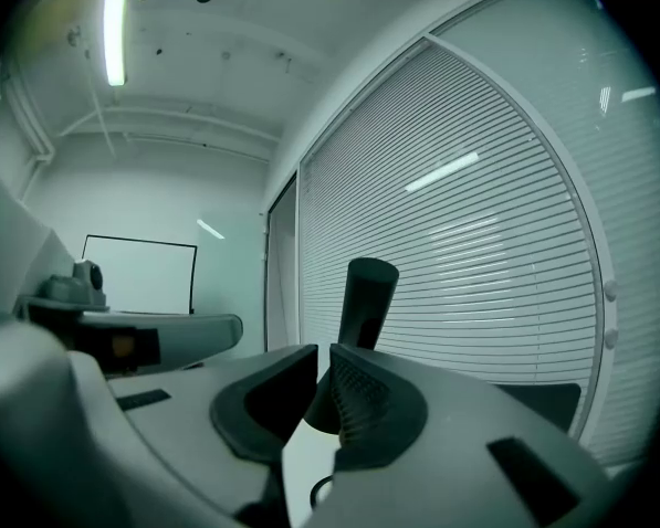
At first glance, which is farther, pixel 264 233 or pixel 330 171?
pixel 264 233

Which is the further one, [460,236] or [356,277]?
[460,236]

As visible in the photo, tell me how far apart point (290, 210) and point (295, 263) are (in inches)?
30.39

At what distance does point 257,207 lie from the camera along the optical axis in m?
1.966

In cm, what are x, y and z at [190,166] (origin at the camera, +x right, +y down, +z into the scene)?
(-180.0, -128.8, 160.5)

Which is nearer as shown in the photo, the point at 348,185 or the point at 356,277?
the point at 356,277

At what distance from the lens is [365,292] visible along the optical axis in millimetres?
137

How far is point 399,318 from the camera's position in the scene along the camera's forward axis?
0.499 m

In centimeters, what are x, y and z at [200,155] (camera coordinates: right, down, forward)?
(-175.6, -150.6, 169.8)

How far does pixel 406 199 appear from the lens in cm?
51.8

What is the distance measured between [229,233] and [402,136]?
73.73 inches

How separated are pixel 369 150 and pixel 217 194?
1929 millimetres

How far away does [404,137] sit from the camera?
521 mm

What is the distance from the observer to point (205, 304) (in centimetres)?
143.4

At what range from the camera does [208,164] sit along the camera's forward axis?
173.9 cm

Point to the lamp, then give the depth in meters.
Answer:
(368, 296), 0.138 meters

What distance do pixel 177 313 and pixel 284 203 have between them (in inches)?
57.11

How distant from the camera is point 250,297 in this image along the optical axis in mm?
1686
